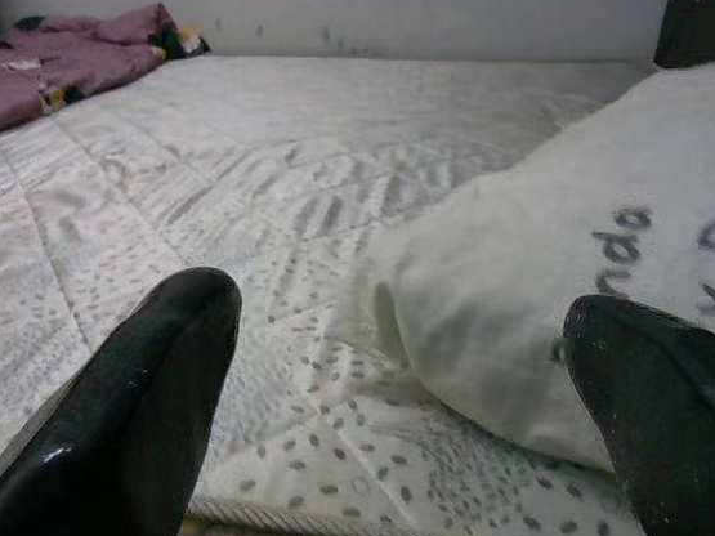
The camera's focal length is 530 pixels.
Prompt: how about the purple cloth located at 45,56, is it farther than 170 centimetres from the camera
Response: no

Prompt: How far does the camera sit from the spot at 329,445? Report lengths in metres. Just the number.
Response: 0.30

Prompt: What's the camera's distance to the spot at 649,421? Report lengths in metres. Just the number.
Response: 0.07

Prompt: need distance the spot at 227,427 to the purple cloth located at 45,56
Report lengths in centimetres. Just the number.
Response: 133

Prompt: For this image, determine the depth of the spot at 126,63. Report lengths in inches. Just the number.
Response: 48

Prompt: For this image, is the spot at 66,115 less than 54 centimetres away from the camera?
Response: no

